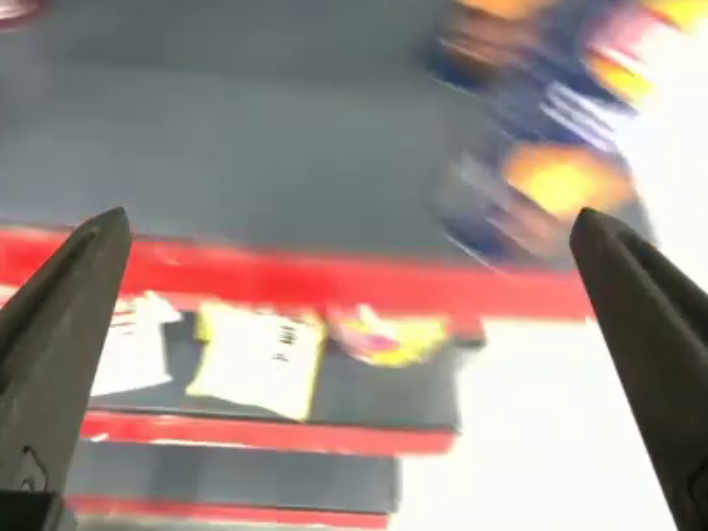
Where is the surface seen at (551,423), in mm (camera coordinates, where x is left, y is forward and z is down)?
(-421, 1283, 339)

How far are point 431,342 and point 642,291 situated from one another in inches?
24.58

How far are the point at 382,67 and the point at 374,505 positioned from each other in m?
0.870

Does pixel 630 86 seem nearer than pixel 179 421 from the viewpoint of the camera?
Yes

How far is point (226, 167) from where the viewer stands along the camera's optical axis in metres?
0.352

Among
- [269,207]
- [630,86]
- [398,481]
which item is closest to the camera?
[630,86]

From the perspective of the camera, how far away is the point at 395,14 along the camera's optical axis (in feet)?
1.500

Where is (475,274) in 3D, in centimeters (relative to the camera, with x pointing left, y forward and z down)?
(-7.1, 34.4, 0.5)

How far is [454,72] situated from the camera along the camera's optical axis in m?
0.414

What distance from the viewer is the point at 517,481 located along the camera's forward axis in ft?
4.089

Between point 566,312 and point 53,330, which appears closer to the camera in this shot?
point 53,330

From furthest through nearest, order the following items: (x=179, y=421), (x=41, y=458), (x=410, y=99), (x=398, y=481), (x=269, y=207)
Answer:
(x=398, y=481) > (x=179, y=421) > (x=410, y=99) > (x=269, y=207) > (x=41, y=458)

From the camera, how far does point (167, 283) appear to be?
325 millimetres

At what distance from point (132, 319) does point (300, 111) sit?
41.5cm

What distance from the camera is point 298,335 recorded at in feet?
2.403

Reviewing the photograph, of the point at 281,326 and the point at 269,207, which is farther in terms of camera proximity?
the point at 281,326

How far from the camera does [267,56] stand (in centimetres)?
40.8

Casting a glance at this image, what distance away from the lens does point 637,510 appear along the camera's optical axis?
1.280 metres

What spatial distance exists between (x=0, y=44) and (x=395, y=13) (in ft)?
0.962

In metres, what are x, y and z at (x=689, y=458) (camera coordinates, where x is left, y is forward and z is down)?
(-0.050, 0.091, 0.029)

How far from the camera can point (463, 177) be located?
0.381 m

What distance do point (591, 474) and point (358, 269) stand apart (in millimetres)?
1172

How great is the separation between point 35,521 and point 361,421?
68.2 cm
